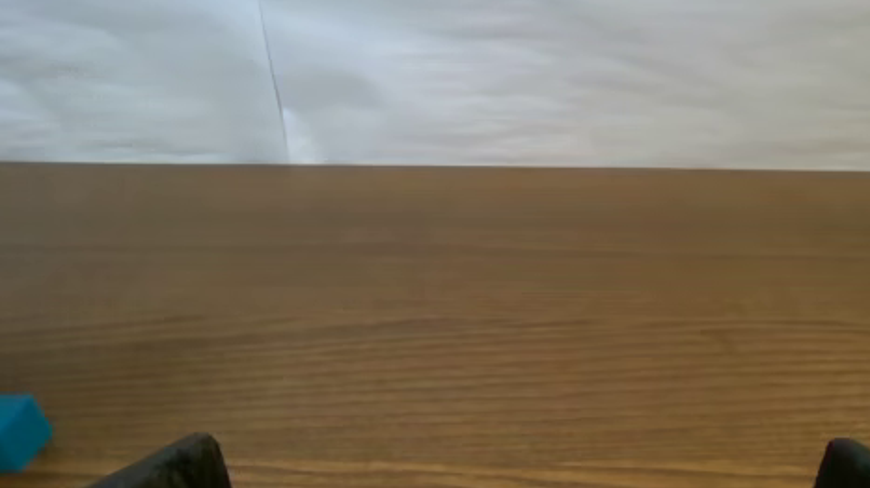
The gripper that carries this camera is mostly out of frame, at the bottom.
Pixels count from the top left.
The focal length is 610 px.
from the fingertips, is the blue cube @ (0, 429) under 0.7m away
Yes.
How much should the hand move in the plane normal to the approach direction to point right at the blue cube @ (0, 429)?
Left 0.255m and down 0.129m.
